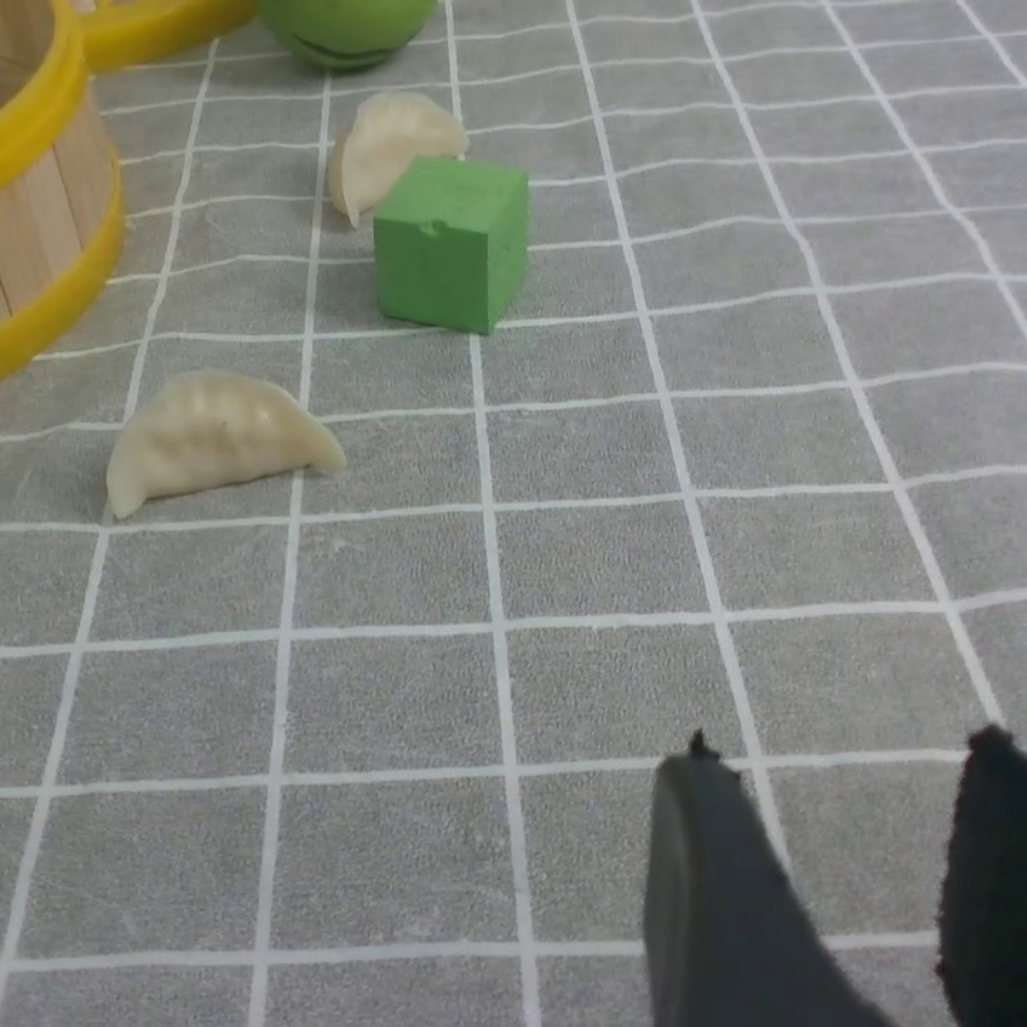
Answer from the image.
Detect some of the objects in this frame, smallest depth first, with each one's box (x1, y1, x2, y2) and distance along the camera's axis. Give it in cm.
- beige toy dumpling: [106, 371, 347, 521], 32.4 cm
- green cube: [374, 157, 531, 334], 35.3 cm
- beige toy dumpling: [327, 91, 468, 227], 42.7 cm

